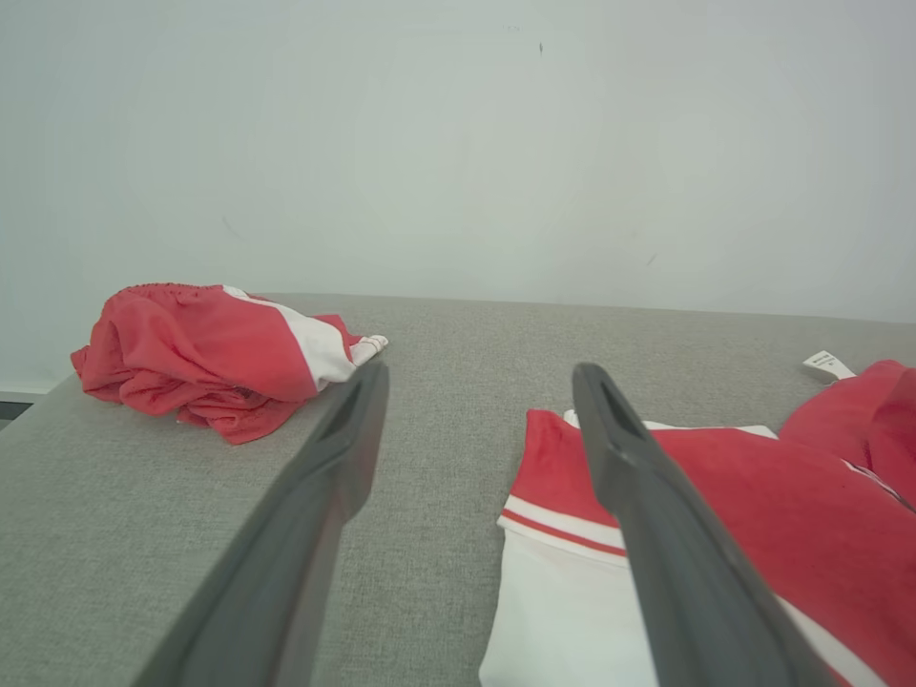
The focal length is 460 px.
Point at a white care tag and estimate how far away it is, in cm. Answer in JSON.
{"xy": [821, 361], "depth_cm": 37.0}
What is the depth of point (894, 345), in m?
0.418
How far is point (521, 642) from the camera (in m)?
0.183
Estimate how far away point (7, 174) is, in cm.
58.7
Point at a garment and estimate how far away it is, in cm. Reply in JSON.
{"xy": [201, 351], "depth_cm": 26.7}
